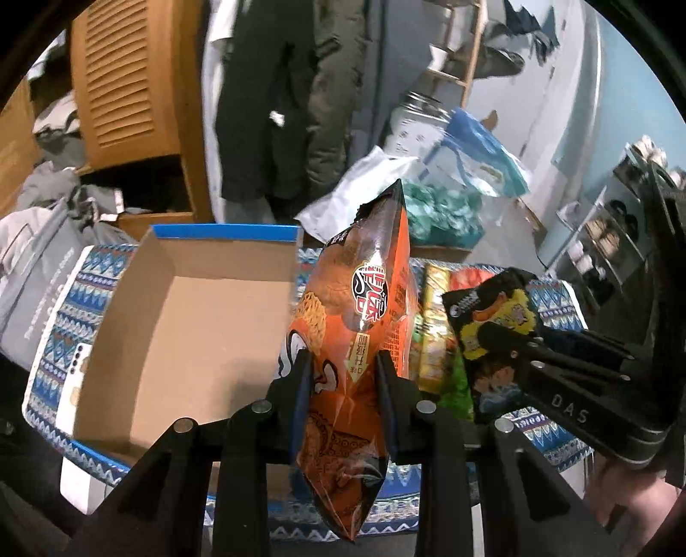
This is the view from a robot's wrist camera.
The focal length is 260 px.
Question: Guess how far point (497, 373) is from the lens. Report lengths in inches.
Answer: 5.8 inches

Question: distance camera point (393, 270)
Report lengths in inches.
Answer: 4.3 inches

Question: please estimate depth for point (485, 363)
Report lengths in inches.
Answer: 6.1 inches

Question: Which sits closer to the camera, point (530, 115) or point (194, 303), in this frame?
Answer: Point (194, 303)

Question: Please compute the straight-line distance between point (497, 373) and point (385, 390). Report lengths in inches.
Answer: 4.3 inches

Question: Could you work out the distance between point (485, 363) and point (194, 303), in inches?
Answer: 15.1 inches

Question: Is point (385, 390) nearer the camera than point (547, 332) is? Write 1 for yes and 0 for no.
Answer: 1

